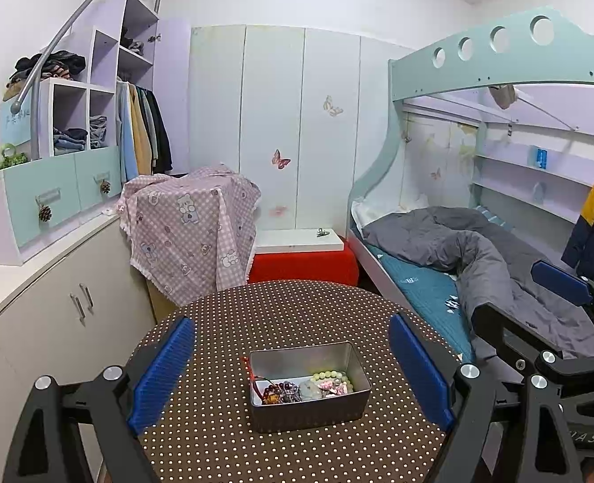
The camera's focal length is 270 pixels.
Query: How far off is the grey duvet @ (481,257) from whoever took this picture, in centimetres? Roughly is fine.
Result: 97 cm
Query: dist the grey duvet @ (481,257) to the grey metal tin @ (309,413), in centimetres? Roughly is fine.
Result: 104 cm
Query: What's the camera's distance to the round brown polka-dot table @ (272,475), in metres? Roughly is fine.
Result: 0.23 m
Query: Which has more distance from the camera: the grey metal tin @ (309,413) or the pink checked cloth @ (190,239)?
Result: the pink checked cloth
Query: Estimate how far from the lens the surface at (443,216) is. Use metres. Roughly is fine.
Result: 1.60 m
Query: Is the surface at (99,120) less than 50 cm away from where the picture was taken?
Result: no
